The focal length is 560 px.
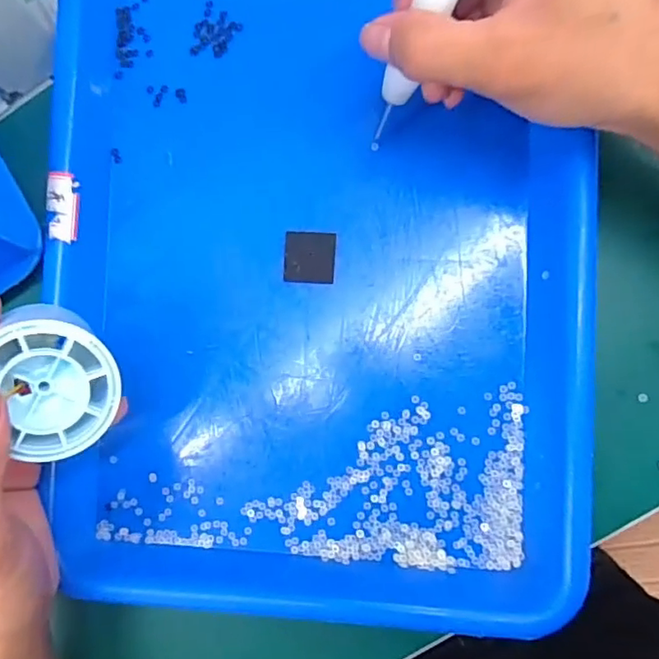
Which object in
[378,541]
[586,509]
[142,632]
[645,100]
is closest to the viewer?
[645,100]

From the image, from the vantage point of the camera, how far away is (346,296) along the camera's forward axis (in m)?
0.281

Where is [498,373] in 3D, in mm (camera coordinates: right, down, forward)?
(80, 22, 276)

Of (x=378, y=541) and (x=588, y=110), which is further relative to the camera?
(x=378, y=541)

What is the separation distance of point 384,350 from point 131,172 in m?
0.160

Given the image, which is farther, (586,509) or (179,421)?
(179,421)

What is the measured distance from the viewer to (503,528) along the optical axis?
10.57 inches

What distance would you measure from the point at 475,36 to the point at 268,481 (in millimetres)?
208

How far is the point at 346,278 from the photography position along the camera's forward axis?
282 mm

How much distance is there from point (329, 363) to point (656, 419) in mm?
156

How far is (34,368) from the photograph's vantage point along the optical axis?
21.4 cm

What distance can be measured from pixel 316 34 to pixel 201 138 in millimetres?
79

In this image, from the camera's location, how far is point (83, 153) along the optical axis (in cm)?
27.4

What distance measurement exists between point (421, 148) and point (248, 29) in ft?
0.363

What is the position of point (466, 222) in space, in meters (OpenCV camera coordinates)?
(0.065, -0.052, 0.282)

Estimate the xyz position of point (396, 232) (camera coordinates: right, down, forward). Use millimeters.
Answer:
(32, -47, 284)

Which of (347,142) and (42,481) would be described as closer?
(42,481)

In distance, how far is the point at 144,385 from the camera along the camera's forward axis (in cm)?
28.3

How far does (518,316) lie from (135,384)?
0.195 meters

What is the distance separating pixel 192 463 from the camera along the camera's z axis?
0.911 feet

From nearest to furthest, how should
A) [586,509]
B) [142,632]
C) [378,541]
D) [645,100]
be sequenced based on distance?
[645,100] → [586,509] → [378,541] → [142,632]

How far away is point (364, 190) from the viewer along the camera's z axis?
0.287m

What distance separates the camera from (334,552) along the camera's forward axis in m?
0.270
